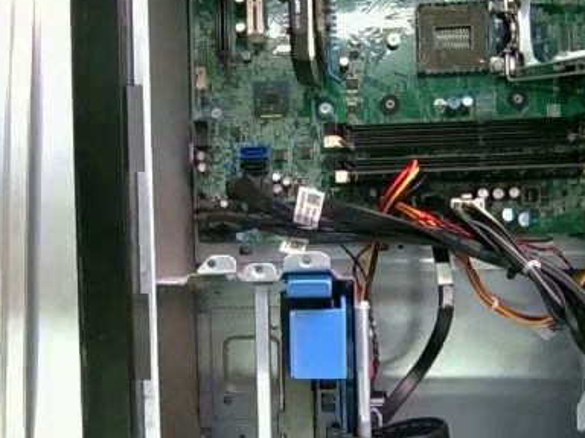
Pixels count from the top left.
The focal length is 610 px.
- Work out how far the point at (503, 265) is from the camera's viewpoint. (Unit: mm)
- ~305mm
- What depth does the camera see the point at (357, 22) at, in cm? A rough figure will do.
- ~37cm
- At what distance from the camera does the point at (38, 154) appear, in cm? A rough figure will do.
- ~40cm
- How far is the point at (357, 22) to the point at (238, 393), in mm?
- ~239mm
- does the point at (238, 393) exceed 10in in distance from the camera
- yep
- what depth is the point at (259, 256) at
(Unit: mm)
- ~375mm
